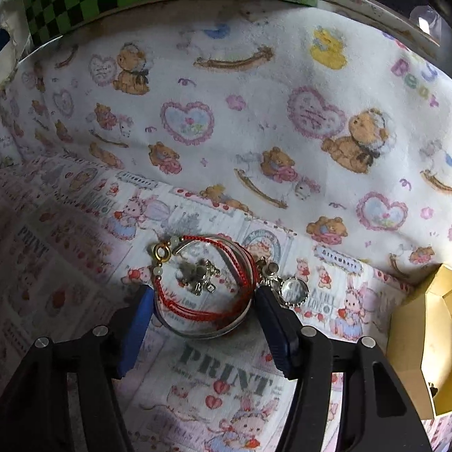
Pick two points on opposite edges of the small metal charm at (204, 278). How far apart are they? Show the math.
Actual size ~ 2.2 cm
Endpoints: (191, 292), (216, 267)
Size in the image = sqrt((216 - 191)**2 + (292 - 267)**2) = 35 px
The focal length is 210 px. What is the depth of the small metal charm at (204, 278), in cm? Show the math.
Depth = focal length * actual size / size in the image = 210 * 2.2 / 35 = 13.2 cm
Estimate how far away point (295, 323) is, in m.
0.077
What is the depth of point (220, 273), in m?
0.131
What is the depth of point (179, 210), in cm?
15.6
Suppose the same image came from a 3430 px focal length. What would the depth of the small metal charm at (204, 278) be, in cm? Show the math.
Depth = focal length * actual size / size in the image = 3430 * 2.2 / 35 = 215.6 cm
